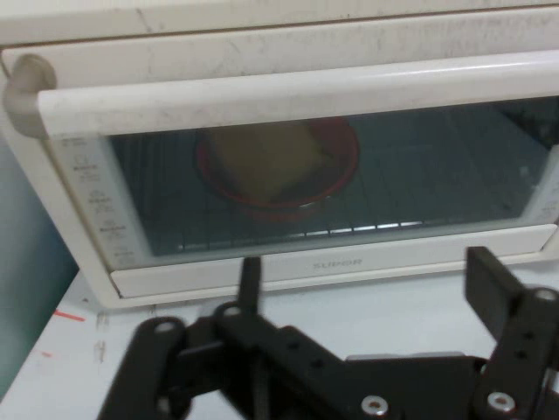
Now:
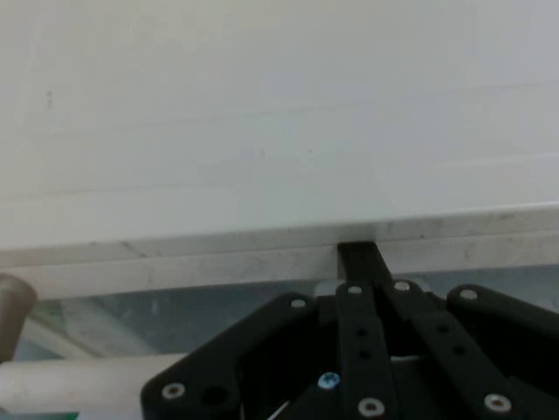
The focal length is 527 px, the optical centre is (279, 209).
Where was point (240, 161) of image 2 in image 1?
out of view
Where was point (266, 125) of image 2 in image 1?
out of view
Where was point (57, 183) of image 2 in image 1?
out of view
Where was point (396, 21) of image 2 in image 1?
out of view
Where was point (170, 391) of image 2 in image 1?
on the gripper
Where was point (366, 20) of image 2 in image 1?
out of view
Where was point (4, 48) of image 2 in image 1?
out of view
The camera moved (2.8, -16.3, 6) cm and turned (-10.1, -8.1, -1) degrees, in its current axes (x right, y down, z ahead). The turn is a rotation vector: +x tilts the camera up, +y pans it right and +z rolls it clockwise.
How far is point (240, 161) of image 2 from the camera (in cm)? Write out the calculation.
In image 1: out of view, so can't triangulate
Estimated depth ≈ 21.5 cm
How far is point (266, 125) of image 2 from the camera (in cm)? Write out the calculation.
In image 1: out of view, so can't triangulate
Estimated depth ≈ 22.3 cm
